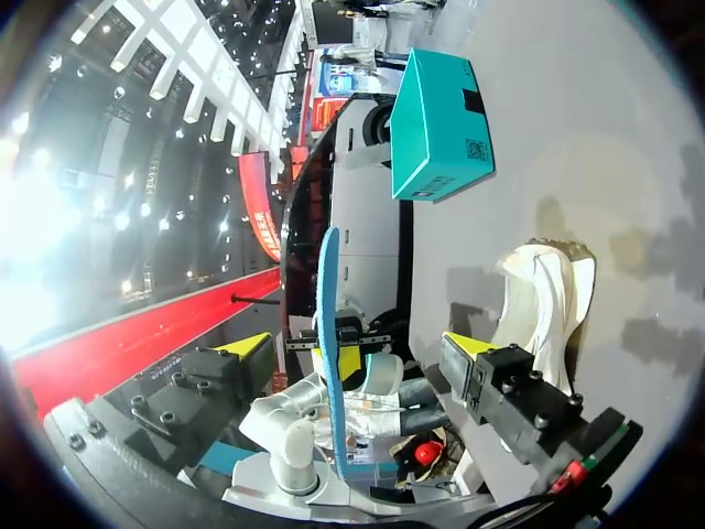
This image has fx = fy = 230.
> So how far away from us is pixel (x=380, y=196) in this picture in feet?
8.6
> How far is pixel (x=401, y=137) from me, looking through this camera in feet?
2.4
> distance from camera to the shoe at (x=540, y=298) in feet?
0.6
